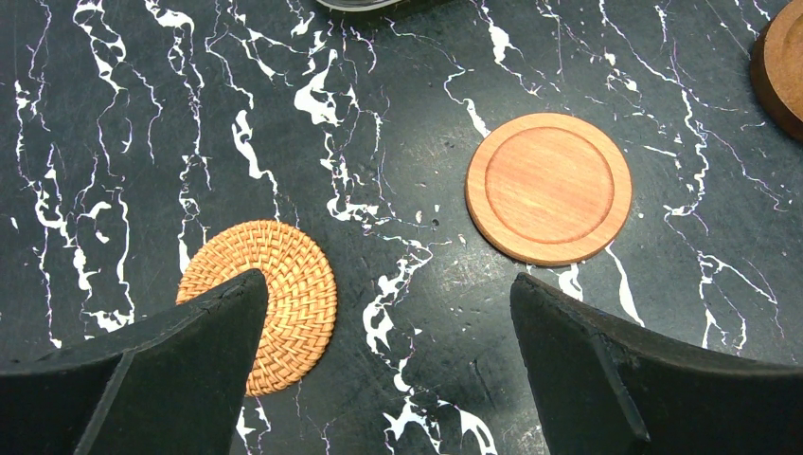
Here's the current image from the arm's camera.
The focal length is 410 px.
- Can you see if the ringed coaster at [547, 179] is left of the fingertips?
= Nope.
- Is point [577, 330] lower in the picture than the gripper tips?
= Yep.
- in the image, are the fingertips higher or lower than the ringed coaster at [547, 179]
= Lower.
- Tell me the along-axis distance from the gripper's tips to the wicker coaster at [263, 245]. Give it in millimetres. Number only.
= 65
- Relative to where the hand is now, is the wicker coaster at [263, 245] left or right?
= left
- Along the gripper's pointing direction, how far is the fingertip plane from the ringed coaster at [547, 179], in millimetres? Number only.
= 86
